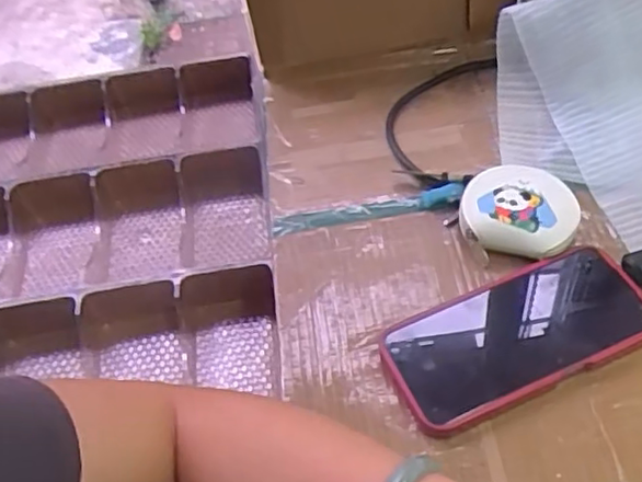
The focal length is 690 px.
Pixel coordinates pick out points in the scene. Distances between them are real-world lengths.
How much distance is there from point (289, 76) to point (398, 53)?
0.337 ft

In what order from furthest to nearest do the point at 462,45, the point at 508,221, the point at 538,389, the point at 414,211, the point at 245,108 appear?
the point at 245,108 → the point at 462,45 → the point at 414,211 → the point at 508,221 → the point at 538,389

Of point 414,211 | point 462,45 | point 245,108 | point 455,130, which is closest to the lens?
point 414,211

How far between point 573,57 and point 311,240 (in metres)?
0.242

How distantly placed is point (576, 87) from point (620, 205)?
0.098 m

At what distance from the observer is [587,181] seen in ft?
1.665

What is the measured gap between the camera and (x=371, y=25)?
0.650 metres

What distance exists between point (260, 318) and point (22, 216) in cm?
27.6

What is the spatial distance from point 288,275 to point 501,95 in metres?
0.227

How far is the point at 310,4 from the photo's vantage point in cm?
63.6

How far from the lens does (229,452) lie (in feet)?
1.165

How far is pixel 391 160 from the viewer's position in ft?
1.825

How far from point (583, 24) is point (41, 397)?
0.441 metres

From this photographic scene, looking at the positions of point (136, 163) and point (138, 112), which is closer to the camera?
point (136, 163)

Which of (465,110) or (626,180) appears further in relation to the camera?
(465,110)

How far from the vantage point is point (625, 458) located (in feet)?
1.217

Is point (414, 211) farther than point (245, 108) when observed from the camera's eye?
No

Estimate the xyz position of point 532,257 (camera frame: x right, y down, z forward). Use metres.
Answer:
(0.143, 0.011, 0.456)

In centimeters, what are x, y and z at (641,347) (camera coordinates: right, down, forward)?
(19.7, 6.5, 41.0)

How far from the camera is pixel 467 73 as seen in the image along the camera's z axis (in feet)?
2.031

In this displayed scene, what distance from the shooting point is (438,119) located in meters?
0.587

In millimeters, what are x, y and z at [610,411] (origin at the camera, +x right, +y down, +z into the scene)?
(169, 99, 388)

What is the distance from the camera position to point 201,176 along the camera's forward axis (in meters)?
0.688
